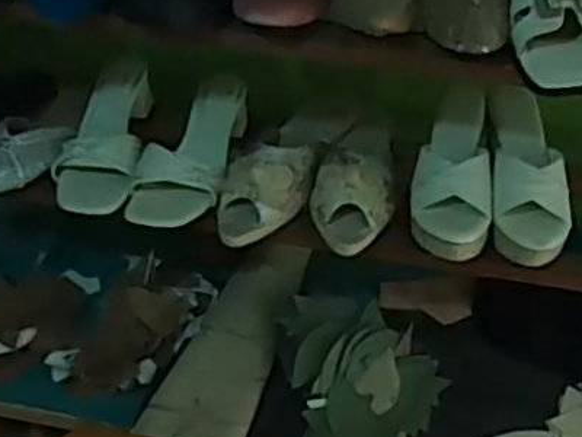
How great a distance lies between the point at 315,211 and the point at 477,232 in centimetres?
17.1

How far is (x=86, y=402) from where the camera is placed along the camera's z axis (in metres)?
1.059

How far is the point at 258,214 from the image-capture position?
2.947 feet

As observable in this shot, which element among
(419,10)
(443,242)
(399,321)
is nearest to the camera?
(419,10)

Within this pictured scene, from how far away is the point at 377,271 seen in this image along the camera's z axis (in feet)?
3.934

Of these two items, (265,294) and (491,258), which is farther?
(265,294)

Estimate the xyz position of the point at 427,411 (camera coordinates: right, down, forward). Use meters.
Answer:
(0.162, 0.230, 1.021)

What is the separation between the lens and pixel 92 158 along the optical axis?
3.162 feet

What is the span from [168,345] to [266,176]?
1.007ft

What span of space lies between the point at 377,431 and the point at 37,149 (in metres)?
0.501

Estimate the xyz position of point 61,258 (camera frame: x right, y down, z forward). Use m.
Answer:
(-0.326, 0.058, 1.263)

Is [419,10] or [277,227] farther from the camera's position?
[277,227]

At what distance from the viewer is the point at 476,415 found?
102.4 centimetres

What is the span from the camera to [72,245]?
4.235 feet

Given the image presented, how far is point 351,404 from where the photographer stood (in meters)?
1.004

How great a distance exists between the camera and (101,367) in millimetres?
1079

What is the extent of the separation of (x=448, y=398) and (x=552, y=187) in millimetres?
311

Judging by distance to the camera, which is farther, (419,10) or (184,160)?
(184,160)

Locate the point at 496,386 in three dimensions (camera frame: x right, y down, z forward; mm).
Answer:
(255, 208, 1054)

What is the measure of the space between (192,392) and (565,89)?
549mm

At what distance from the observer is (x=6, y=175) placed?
3.187 feet

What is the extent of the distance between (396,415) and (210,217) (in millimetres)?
322

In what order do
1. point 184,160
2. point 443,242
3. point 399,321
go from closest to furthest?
1. point 443,242
2. point 184,160
3. point 399,321
